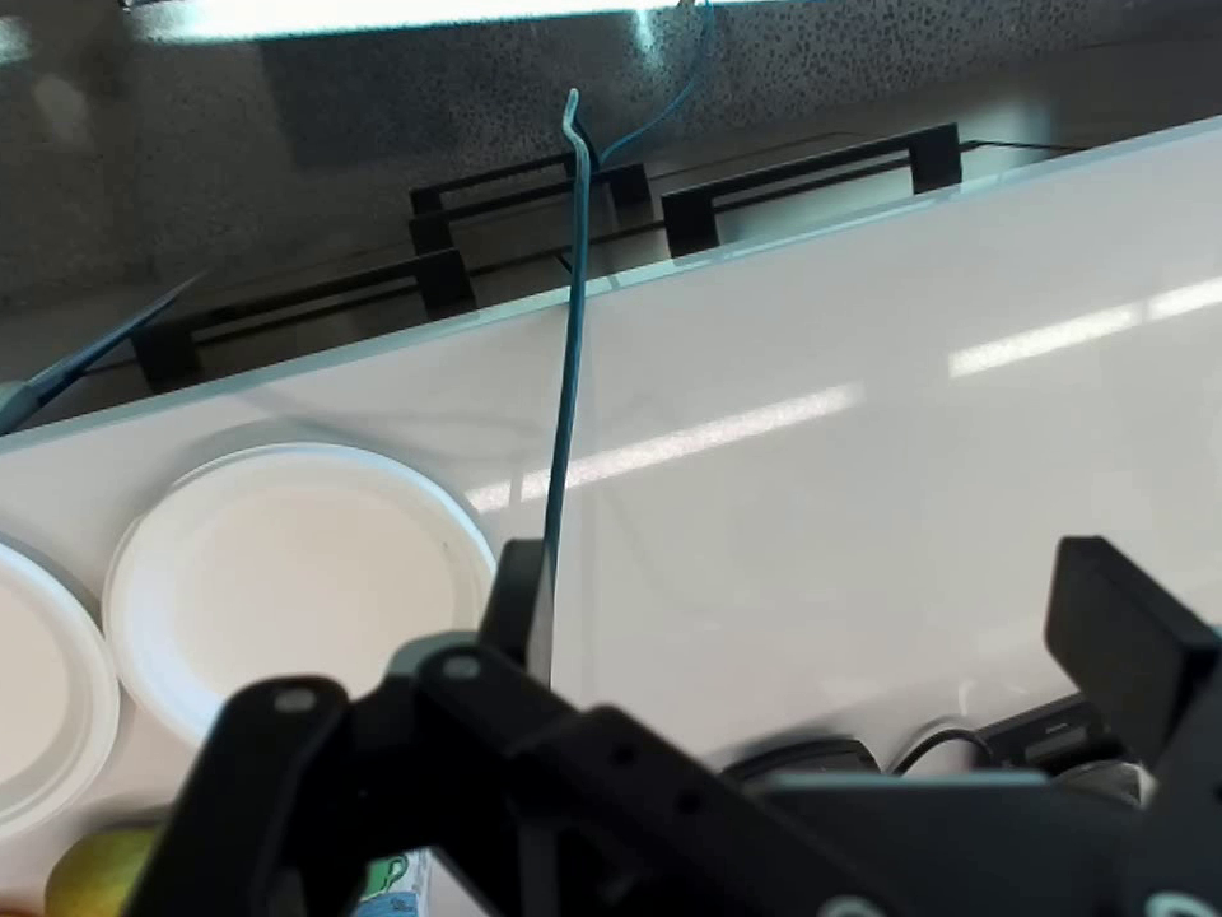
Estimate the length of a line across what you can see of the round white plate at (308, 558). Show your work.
Actual span ~ 22.3 cm
Opposite edges: (104, 631), (471, 521)
Span in pixels = sqrt((471 - 104)**2 + (631 - 521)**2) = 383 px
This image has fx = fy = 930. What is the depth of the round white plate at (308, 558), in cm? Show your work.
Distance from the camera = focal length * actual span / span in pixels = 930 * 22.3 / 383 = 54.1 cm
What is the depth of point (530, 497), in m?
0.572
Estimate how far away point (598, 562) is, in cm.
59.6
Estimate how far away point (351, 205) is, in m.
1.429
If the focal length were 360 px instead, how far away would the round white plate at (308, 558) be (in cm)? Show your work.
Distance from the camera = focal length * actual span / span in pixels = 360 * 22.3 / 383 = 21.0 cm
